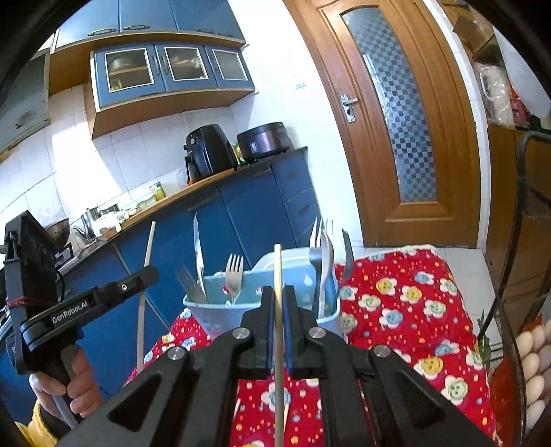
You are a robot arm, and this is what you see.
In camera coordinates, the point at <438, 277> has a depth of 29 cm.
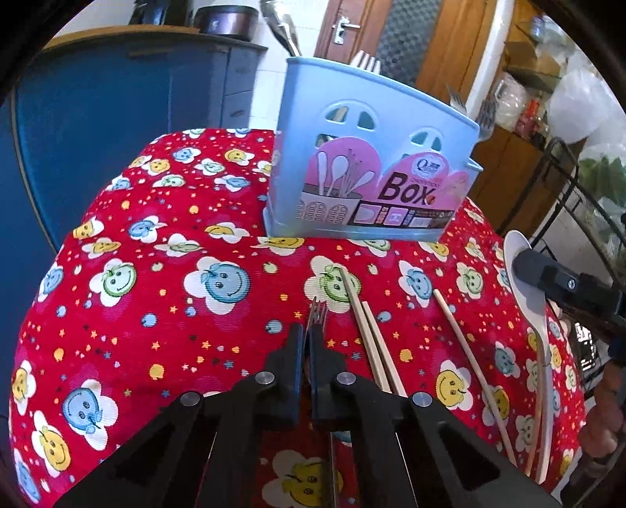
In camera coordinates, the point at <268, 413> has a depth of 7 cm.
